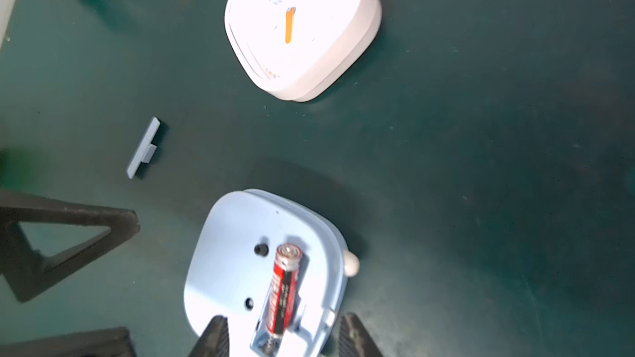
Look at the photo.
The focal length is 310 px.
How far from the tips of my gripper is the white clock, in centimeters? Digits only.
17.3
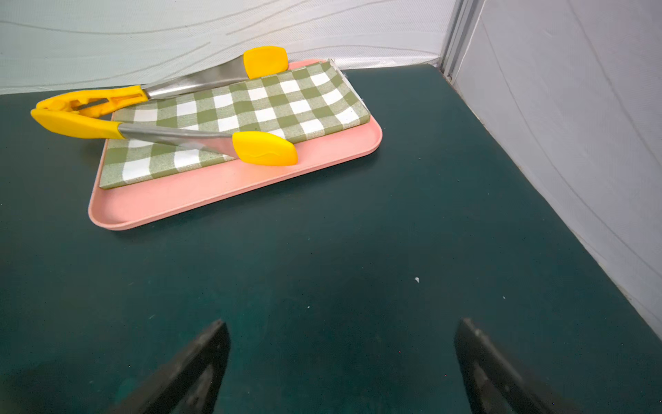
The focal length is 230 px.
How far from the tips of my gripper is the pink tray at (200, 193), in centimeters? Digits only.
21.9
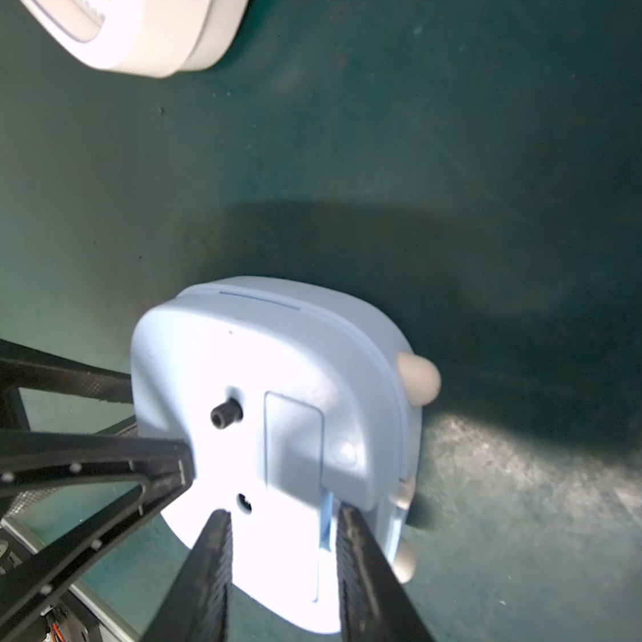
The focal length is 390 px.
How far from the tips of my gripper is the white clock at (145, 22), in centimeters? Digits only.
12.2
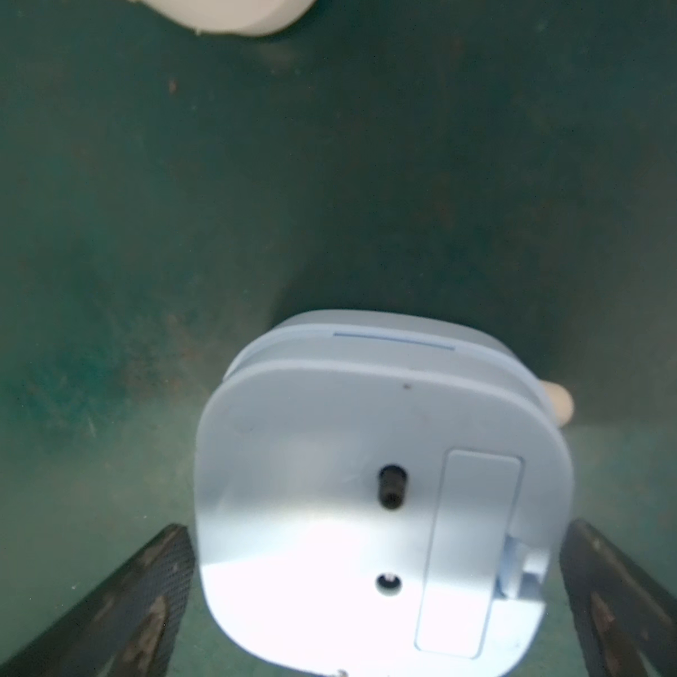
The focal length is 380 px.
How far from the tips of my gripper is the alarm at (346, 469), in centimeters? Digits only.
2.3
